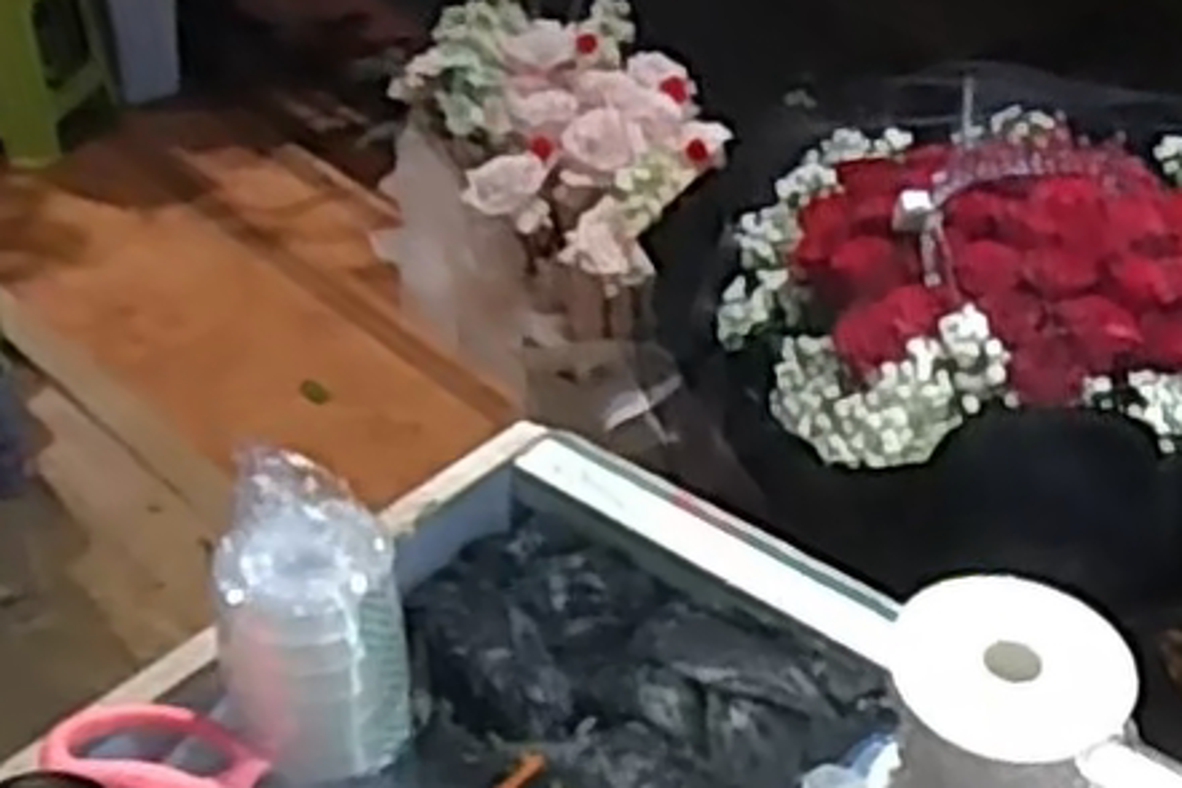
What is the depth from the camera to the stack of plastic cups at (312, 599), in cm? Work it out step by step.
Edge pixels: (284, 451), (322, 787)
Physical size across the line of sight ≈ 13.2 cm
Size in the image = sqrt((322 - 284)^2 + (787 - 451)^2) = 338 px
Focal length ≈ 1750 px
Distance = focal length * physical size / size in the image = 1750 * 13.2 / 338 = 68.3 cm
